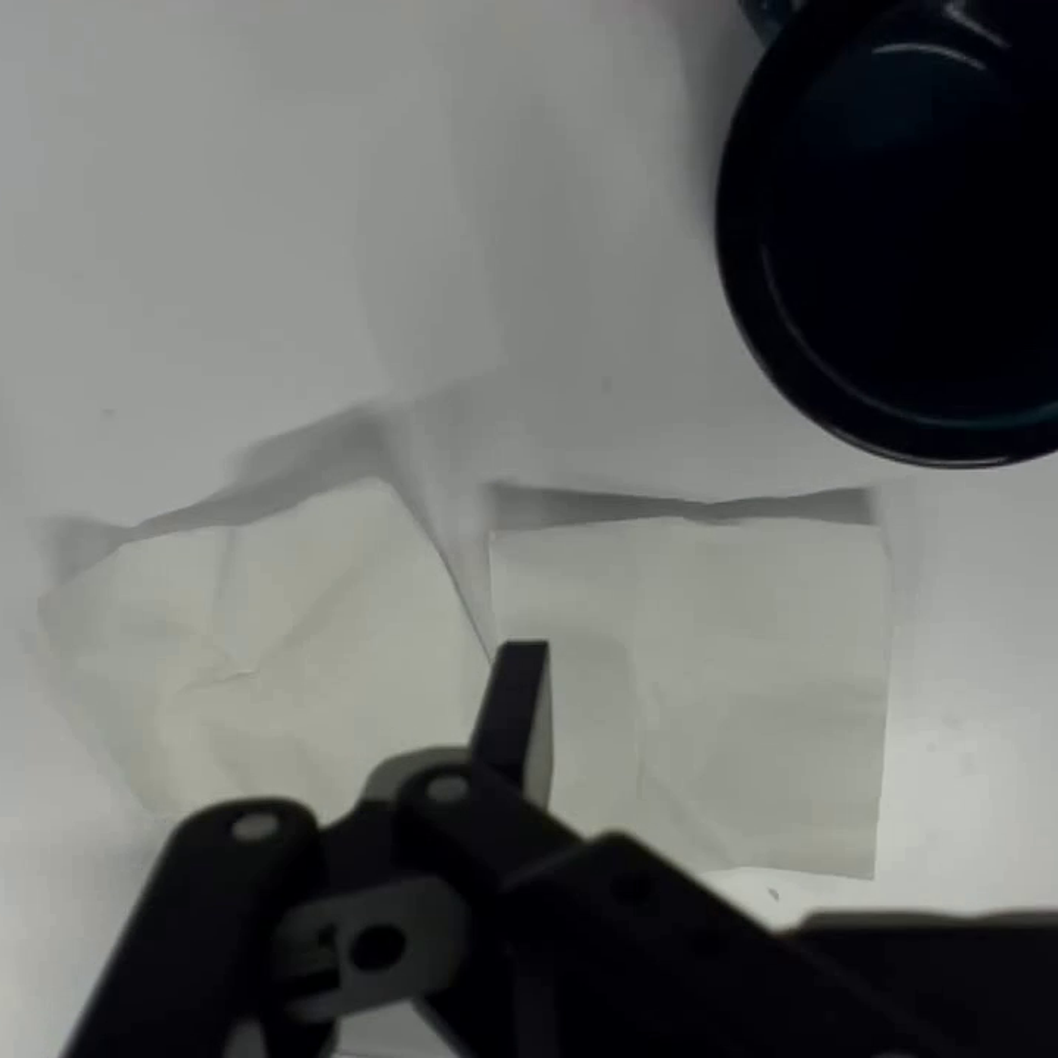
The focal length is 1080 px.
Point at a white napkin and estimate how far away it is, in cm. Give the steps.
Position in the image: (266, 644)
Endpoints: (79, 727), (461, 609)
Size in the image = sqrt((461 - 79)^2 + (727 - 609)^2) = 400 px
Physical size: about 13.1 cm
Depth = focal length * physical size / size in the image = 1080 * 13.1 / 400 = 35.4 cm
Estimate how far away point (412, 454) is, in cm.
31.7
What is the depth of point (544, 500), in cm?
32.2
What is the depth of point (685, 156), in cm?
29.0
